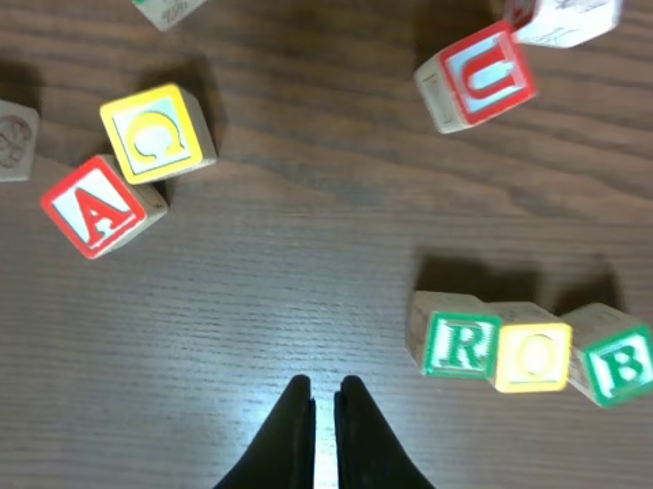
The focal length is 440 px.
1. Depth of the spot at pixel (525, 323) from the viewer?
18 centimetres
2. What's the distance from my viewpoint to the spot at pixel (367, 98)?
19 centimetres
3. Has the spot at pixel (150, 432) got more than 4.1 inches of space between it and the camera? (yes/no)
Yes
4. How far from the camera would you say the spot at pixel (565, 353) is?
18 centimetres
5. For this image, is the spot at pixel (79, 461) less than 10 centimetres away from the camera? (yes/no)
No
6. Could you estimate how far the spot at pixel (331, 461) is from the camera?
22 centimetres
